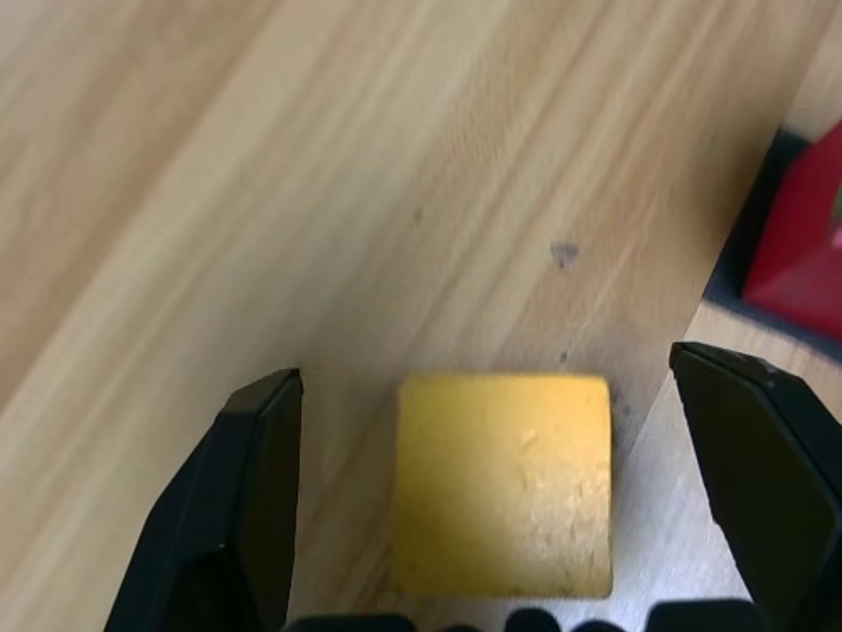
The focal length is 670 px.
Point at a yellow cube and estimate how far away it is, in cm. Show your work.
Position in the image: (502, 454)
Edges: (503, 376), (503, 595)
Apparent size = 595 − 376 = 219 px
Physical size ≈ 3.9 cm
Depth = focal length × physical size / apparent size = 670 × 3.9 / 219 = 11.9 cm
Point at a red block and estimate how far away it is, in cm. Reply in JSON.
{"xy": [829, 277], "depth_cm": 14.2}
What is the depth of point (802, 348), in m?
0.168
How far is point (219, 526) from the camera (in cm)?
8.3
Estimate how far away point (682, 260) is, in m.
0.174
